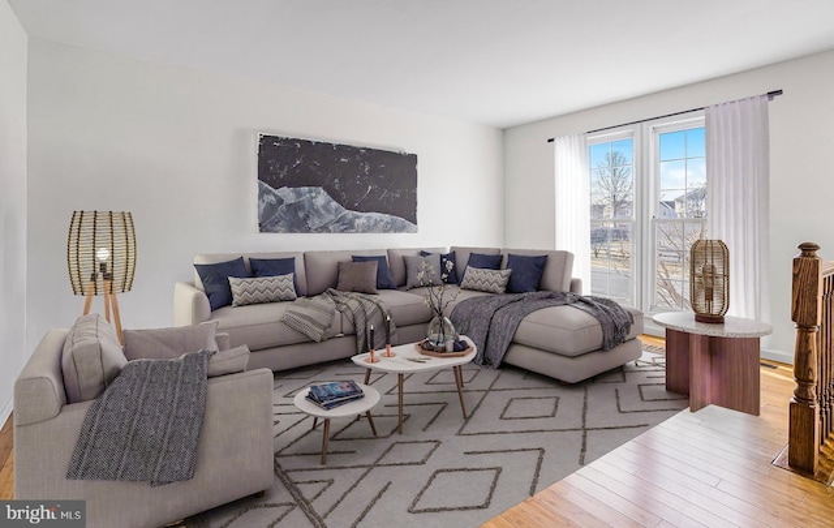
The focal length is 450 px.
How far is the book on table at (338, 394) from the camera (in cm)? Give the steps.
Opposite edges: (305, 397), (363, 391)
Actual size ≈ 29.0 cm
Size in the image = √((363 − 305)² + (397 − 391)²) = 58 px
Distance from the camera = focal length × actual size / size in the image = 450 × 29.0 / 58 = 225.0 cm
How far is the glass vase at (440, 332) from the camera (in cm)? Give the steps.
Opposite edges: (442, 316), (442, 352)
Actual size ≈ 23.2 cm
Size in the image = 352 − 316 = 36 px
Distance from the camera = focal length × actual size / size in the image = 450 × 23.2 / 36 = 290.0 cm
